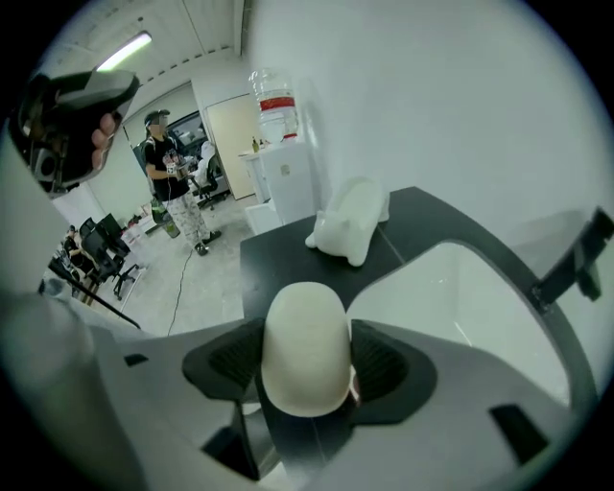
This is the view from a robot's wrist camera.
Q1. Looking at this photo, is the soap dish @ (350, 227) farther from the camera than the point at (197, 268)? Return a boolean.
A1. false

